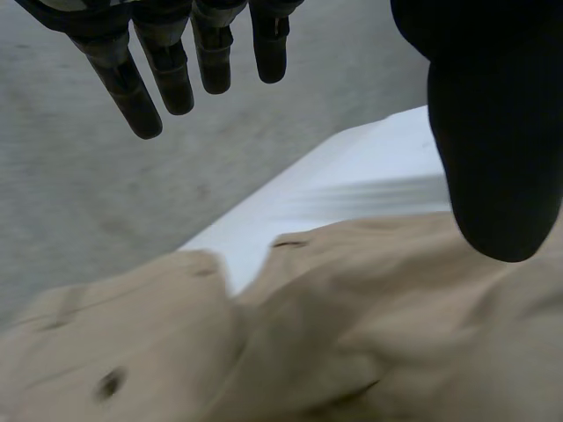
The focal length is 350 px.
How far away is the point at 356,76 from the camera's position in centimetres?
103.0

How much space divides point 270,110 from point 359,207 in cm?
47.5

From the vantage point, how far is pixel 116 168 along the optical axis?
25.03 inches

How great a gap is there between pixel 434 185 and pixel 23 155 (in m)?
0.619

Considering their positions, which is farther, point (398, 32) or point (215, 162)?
point (398, 32)

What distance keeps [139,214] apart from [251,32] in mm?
499

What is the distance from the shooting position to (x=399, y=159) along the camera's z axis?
54.0cm

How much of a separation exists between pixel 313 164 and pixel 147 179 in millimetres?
352

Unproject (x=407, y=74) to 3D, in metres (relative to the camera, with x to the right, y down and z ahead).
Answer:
(0.433, -0.484, 1.188)

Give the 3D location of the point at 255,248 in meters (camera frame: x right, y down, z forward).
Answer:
(-0.039, 0.050, 0.503)

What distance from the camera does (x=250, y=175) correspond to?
80.8 cm

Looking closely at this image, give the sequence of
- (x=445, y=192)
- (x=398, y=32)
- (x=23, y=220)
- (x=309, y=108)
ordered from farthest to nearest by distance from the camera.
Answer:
(x=398, y=32) → (x=309, y=108) → (x=23, y=220) → (x=445, y=192)

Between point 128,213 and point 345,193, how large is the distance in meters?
0.405

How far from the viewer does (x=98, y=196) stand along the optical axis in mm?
617

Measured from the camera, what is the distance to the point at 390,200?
430 mm

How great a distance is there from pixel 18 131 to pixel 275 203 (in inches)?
17.24

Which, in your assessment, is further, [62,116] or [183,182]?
[183,182]

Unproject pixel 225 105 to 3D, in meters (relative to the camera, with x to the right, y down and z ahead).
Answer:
(-0.127, -0.244, 0.770)

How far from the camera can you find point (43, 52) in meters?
0.569

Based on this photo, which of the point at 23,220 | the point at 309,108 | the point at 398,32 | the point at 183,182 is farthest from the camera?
the point at 398,32

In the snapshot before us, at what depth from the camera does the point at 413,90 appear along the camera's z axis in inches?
47.62

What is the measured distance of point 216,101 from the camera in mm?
756

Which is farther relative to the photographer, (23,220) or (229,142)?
(229,142)
